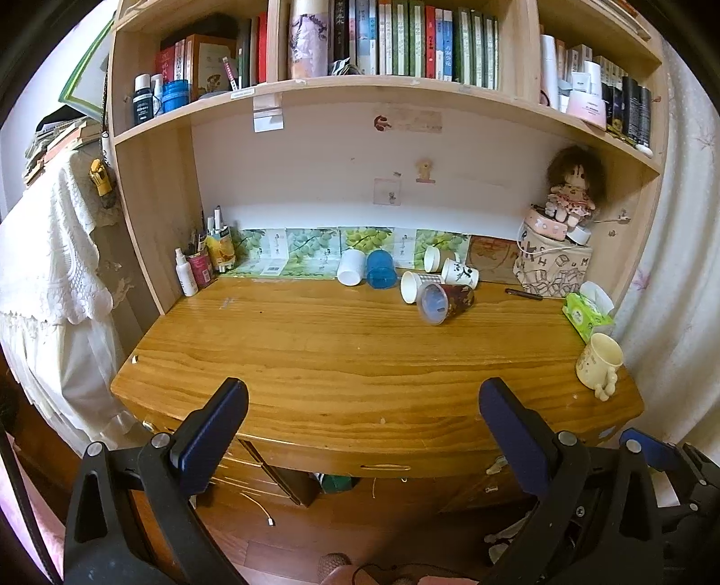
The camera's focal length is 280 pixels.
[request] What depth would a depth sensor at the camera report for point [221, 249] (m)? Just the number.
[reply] 0.695
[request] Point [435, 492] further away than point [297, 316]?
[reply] yes
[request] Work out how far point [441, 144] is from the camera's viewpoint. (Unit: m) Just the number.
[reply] 0.582
